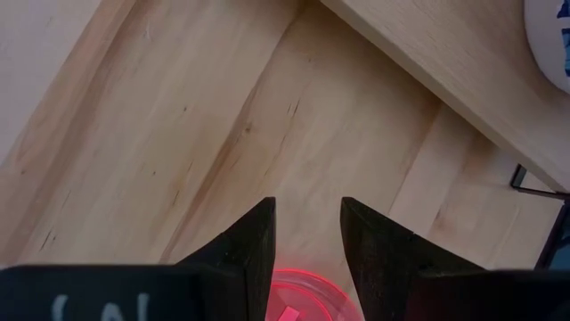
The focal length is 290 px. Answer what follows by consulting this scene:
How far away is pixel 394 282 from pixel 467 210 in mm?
225

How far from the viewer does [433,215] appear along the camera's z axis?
0.773ft

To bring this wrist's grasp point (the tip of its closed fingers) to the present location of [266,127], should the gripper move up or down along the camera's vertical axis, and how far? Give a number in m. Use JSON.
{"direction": "up", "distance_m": 0.042}

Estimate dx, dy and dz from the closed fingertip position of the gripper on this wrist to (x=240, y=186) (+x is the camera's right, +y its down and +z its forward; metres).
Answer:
(-0.039, -0.005, 0.071)

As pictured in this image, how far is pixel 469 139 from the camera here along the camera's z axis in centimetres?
24.2

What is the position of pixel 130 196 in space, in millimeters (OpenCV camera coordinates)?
(-88, 18, 160)

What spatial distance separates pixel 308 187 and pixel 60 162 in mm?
142

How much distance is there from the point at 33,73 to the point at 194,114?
7.8 centimetres

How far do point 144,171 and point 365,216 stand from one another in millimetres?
128

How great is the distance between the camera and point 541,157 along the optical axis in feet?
0.678

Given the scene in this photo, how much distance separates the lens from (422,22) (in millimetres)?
163

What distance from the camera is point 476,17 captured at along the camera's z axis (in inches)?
6.95

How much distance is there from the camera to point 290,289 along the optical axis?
0.196 metres

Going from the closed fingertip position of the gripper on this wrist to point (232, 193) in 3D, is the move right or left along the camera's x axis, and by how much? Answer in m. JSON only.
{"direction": "left", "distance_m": 0.044}

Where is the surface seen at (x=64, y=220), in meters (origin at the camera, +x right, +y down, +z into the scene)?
(-0.118, 0.030, 0.151)

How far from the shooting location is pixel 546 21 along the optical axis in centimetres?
16.9

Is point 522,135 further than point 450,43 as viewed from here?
Yes

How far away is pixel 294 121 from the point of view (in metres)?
0.188

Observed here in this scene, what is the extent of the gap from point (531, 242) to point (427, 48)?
245 millimetres

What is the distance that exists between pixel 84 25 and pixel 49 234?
0.361ft

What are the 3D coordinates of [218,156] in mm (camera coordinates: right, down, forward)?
(-41, -4, 174)

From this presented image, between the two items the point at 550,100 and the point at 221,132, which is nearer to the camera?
the point at 221,132

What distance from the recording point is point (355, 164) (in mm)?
207

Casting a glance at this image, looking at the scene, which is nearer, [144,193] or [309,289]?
[144,193]

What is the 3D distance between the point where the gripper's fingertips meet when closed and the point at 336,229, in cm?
10.4
